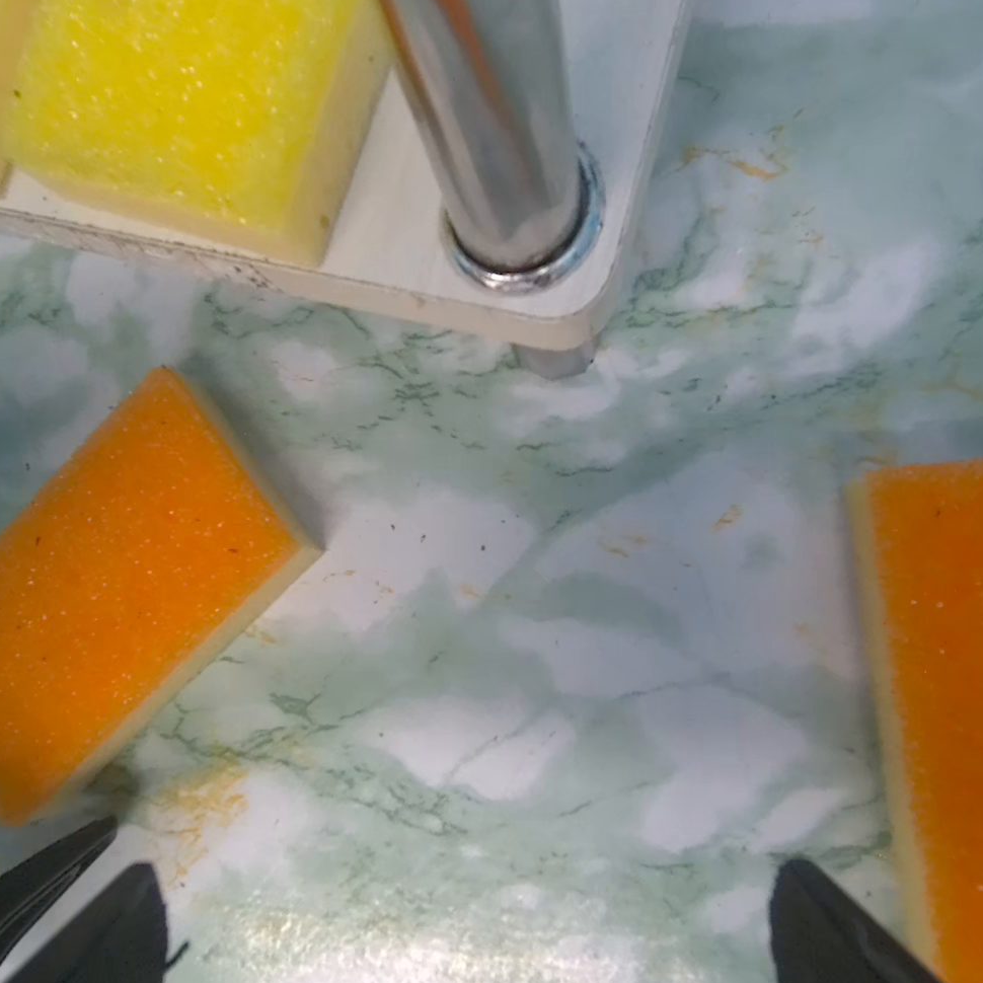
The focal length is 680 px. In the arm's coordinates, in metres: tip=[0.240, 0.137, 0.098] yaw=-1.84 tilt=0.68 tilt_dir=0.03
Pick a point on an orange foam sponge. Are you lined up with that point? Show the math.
Orange foam sponge: pixel (151, 549)
Where the gripper would land if lowered straight down: (537, 773)
Error right in the image ≈ -0.106 m
Error up in the image ≈ 0.057 m
Image right, in the arm's axes = (cos(yaw), sin(yaw)) = (cos(-1.84), sin(-1.84)) = (-0.266, -0.964)
Image up, in the arm's axes = (-sin(yaw), cos(yaw)) = (0.964, -0.266)
Move = error right · image right + error up · image up = -0.106 · (-0.266, -0.964) + 0.057 · (0.964, -0.266) = (0.083, 0.087) m
Goal = tip + move = (0.240, 0.137) + (0.083, 0.087) = (0.323, 0.224) m
Distance to move = √(0.083² + 0.087²) = 0.120 m
Lined up (within 0.02 m)? 0.120 ≥ 0.02, so no
